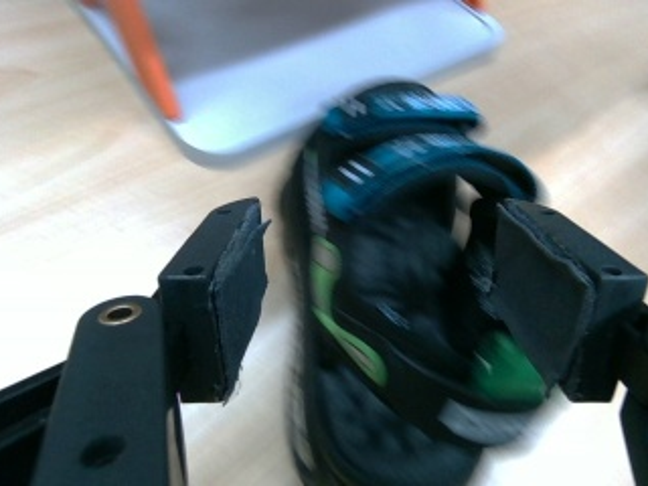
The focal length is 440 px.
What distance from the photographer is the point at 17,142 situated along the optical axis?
0.717 feet

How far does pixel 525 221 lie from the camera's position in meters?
0.094

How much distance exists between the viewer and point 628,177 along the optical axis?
0.854 ft

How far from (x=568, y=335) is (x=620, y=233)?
20.0 centimetres

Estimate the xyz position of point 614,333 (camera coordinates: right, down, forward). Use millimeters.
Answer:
(50, 16, 73)

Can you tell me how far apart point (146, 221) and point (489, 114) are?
211 mm

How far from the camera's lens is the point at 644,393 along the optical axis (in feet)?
0.218

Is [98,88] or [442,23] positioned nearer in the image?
[98,88]

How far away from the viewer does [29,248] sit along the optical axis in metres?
0.191

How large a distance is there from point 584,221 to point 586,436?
117 mm

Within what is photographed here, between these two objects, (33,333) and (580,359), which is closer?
(580,359)

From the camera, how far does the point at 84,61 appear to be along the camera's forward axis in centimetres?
25.3

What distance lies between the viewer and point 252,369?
174 mm

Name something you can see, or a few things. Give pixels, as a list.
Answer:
- sandal (397, 312)

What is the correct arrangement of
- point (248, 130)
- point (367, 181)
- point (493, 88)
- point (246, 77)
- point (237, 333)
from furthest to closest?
point (493, 88) → point (246, 77) → point (248, 130) → point (367, 181) → point (237, 333)

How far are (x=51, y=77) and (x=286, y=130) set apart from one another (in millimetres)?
131

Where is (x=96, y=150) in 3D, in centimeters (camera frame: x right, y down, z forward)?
(-11.1, -4.5, 22.2)

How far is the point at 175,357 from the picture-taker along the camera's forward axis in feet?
0.247
